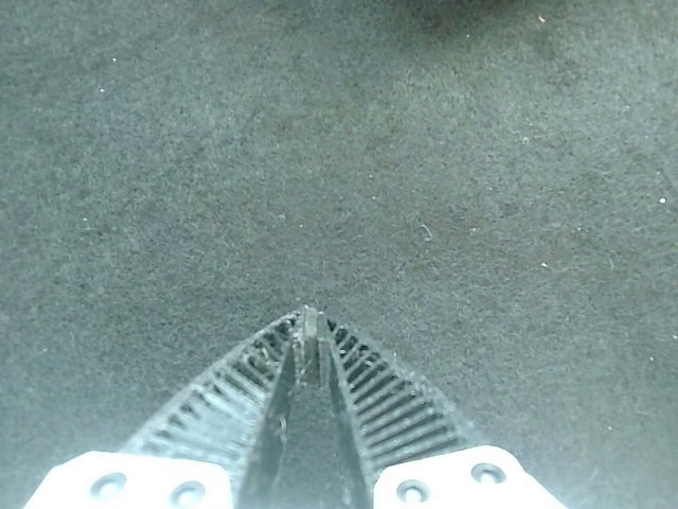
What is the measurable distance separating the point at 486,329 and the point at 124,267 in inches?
4.31

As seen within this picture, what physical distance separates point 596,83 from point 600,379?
0.080m

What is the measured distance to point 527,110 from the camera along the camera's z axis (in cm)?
13.6

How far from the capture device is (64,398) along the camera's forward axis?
0.488 ft

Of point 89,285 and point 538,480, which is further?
point 89,285

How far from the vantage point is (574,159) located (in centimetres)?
13.2

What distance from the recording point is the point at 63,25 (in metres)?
0.167

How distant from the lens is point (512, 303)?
0.130 meters

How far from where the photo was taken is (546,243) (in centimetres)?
13.0

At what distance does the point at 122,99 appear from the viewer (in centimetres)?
15.9

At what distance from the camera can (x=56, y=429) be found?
148 mm

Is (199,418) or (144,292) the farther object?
(144,292)

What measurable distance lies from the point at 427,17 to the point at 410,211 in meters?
0.059

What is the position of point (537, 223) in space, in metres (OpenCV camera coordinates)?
(0.055, -0.006, 0.131)

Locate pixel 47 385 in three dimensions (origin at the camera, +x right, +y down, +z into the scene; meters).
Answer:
(-0.089, 0.043, 0.150)

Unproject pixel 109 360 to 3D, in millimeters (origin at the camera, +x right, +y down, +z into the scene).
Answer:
(-68, 34, 148)

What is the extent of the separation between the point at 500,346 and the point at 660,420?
0.042m

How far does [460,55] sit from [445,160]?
1.25 inches

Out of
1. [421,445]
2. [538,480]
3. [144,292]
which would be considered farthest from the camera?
[144,292]

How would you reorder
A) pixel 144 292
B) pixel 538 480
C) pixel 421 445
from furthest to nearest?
pixel 144 292 → pixel 538 480 → pixel 421 445

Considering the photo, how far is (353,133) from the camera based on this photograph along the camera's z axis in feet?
0.471
